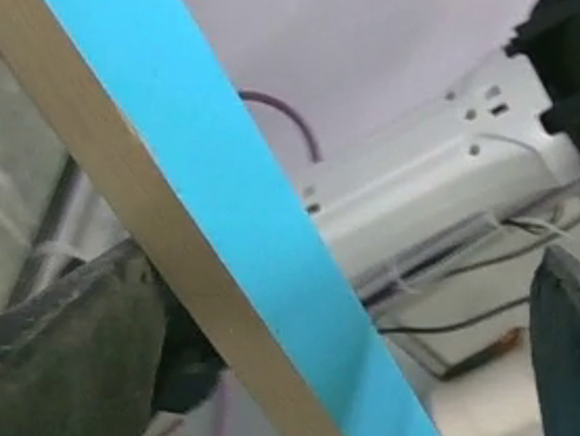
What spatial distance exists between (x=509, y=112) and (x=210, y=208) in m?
0.30

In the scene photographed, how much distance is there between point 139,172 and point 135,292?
0.055 ft

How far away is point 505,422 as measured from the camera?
88.7 centimetres

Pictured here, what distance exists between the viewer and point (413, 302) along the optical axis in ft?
2.91

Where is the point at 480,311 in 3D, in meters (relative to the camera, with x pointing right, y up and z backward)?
(0.190, -0.092, -0.891)

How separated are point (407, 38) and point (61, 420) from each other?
26.31 inches

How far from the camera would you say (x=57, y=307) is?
0.371 feet

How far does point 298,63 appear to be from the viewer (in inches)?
29.60

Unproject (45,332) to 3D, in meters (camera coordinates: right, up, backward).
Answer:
(-0.027, -0.012, -0.104)

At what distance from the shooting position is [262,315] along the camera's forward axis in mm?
143

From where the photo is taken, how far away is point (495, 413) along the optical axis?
0.88 m

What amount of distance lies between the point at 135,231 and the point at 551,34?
1.047ft

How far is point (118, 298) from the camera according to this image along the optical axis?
0.12 meters

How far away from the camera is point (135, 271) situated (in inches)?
5.17

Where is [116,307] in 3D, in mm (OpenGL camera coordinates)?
(-22, -11, -119)

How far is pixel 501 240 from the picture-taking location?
813 mm

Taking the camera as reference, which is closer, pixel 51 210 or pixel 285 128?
pixel 51 210

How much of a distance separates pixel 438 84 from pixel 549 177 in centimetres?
35.6

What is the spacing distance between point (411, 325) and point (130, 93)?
808 mm
